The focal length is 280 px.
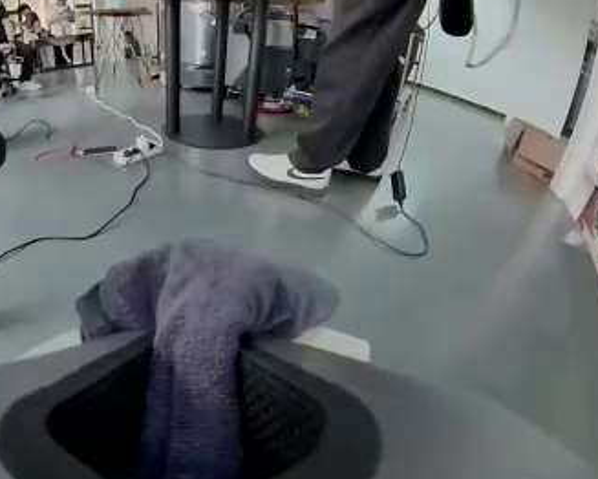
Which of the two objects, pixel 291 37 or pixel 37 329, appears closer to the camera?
pixel 37 329

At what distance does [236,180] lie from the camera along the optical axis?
3.355 feet

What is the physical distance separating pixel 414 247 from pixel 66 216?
1107 millimetres

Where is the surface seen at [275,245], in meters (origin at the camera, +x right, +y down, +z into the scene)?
(-0.065, 0.018, 0.794)

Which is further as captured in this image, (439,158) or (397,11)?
(439,158)

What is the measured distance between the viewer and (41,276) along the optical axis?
46.1 centimetres

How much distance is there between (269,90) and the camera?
1.703 metres

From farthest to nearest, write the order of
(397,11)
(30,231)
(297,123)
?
(297,123), (397,11), (30,231)

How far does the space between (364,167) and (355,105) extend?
362mm

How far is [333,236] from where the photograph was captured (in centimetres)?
89.0

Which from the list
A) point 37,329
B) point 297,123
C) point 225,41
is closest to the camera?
point 37,329

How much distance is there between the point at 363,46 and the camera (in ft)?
2.462

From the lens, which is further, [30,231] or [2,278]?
[30,231]

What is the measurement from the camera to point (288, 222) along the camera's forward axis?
0.893m

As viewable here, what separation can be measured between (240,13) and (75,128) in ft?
4.434

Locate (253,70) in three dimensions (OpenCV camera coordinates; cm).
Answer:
(-16.2, -76.6, 111.7)

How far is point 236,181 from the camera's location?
1009 millimetres

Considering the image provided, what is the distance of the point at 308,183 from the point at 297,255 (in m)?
0.364

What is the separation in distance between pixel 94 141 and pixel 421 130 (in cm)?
238.6

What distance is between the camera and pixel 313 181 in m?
1.043

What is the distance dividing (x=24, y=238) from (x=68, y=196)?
237mm

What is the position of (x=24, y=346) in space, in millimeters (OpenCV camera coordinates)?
(-495, 241, 347)

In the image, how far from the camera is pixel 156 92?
73.88 inches
